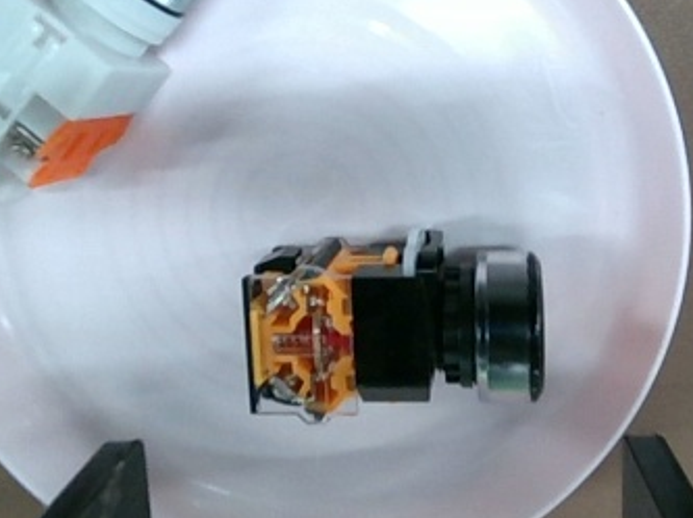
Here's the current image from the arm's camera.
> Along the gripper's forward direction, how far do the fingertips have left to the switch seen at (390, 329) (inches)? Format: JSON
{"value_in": 0.7}
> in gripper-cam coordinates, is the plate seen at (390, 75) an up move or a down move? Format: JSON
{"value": "up"}
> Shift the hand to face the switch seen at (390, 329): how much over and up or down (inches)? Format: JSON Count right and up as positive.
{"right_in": 0.0, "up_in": 0.8}
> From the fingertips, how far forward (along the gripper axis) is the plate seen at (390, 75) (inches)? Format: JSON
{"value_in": 1.6}
